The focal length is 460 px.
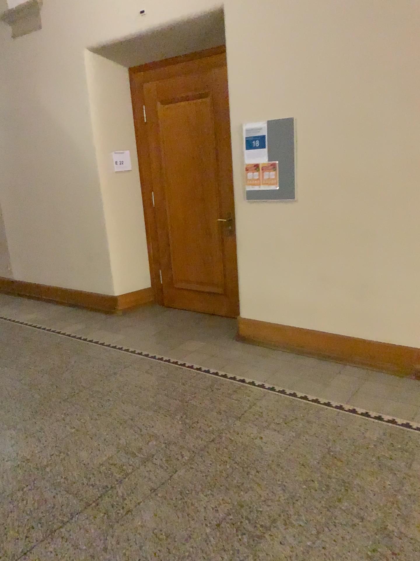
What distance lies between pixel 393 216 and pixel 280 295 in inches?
43.5

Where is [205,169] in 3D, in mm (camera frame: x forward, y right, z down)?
(4535, -34, -1029)

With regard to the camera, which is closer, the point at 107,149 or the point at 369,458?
the point at 369,458

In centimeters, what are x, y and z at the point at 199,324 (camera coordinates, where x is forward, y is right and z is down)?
(462, -10, 50)

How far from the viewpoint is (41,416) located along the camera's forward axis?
3066 millimetres

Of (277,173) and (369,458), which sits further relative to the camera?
(277,173)

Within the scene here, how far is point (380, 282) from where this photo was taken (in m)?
3.27

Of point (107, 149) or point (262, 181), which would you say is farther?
point (107, 149)

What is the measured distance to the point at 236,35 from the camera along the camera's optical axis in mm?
3494

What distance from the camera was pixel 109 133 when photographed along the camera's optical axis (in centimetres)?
478

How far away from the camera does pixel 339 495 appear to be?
2.18 metres

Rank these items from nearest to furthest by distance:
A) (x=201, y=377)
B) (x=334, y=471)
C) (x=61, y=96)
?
(x=334, y=471) → (x=201, y=377) → (x=61, y=96)

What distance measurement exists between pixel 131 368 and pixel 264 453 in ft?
4.99

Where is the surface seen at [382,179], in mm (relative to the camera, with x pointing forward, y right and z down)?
(3092, 1157, -629)

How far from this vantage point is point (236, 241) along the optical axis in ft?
12.9

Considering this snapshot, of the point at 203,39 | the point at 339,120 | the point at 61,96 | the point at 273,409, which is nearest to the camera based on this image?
the point at 273,409

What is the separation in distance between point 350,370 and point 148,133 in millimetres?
3080

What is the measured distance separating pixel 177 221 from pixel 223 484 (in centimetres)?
308

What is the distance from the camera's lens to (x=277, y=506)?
215cm

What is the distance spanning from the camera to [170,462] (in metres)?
2.50

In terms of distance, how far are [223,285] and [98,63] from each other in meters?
2.53

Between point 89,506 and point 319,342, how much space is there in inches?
82.6

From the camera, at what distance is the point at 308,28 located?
3160 mm
